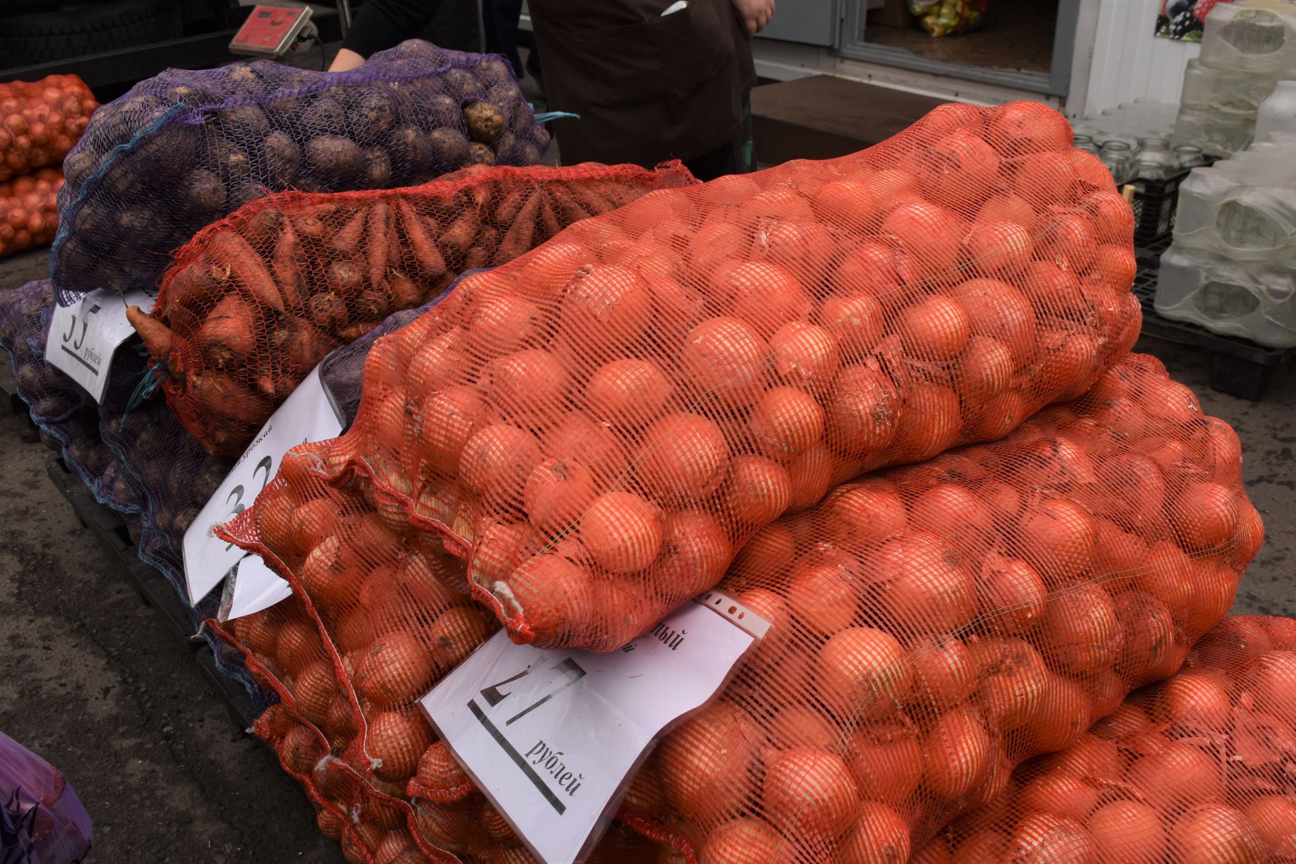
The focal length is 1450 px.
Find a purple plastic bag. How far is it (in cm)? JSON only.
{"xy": [271, 149], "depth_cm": 148.2}
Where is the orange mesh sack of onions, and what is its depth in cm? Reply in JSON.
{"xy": [744, 362], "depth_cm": 112.9}
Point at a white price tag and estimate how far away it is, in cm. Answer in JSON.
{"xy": [254, 478], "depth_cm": 141.0}
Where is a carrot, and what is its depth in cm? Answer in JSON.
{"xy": [289, 267], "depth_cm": 142.5}
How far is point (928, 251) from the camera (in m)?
1.226
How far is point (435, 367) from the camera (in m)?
1.161
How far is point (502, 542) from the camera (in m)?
1.072
